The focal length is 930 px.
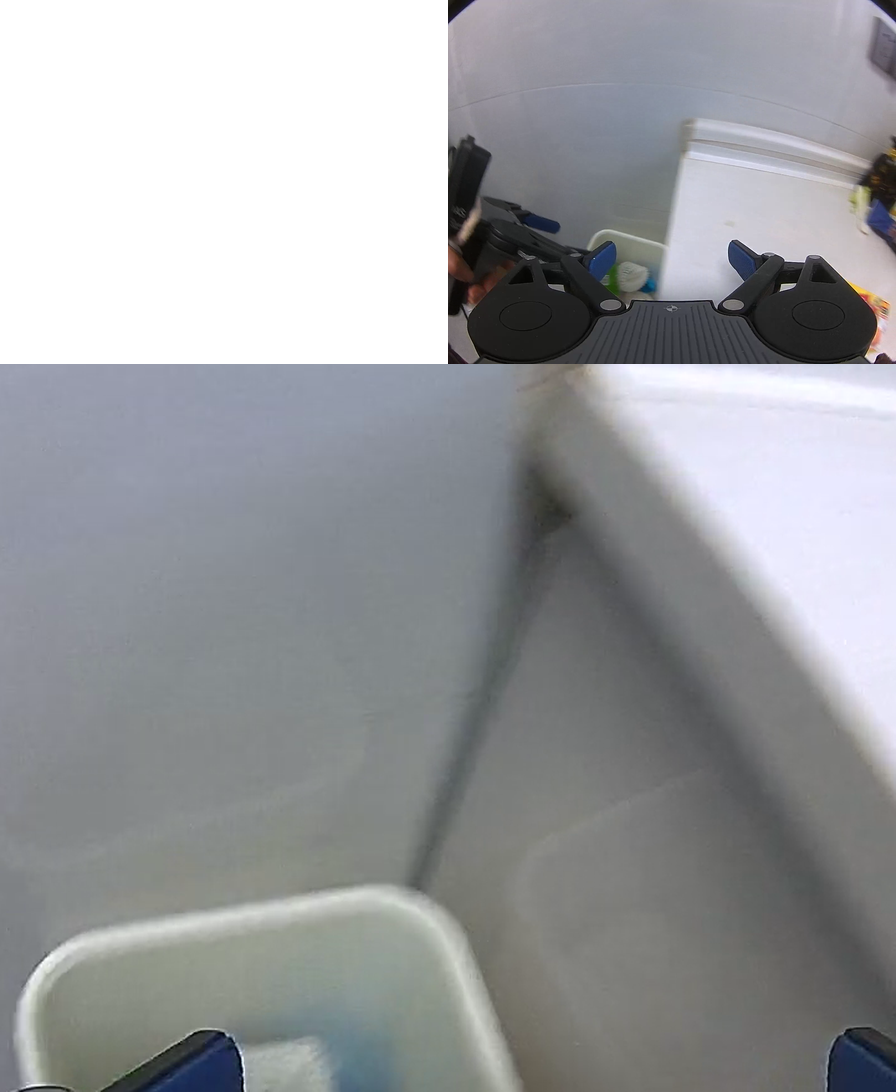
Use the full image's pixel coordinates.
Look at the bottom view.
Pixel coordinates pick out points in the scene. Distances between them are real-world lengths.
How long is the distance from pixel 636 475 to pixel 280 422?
0.102 metres

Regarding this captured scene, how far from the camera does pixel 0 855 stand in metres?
0.344

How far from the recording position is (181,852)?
0.401 m

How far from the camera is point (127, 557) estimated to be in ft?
0.869

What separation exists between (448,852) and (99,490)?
29.5cm

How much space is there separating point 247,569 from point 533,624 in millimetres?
120

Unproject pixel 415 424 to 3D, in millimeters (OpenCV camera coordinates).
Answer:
(-11, -94, 272)

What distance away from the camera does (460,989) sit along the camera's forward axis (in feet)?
1.395

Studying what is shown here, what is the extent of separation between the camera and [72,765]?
325 millimetres

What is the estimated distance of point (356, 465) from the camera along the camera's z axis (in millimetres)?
276

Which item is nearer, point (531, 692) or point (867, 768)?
point (867, 768)

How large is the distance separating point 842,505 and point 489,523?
12.4 centimetres

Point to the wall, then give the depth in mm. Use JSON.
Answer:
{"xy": [48, 415], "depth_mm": 215}

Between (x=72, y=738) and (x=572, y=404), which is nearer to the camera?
(x=572, y=404)

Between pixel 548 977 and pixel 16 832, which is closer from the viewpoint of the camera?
pixel 16 832

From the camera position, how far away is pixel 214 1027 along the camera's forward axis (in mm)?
466

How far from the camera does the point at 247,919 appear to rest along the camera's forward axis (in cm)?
42.5

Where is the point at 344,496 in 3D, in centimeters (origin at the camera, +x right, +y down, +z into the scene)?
(-3.4, -7.4, 28.5)
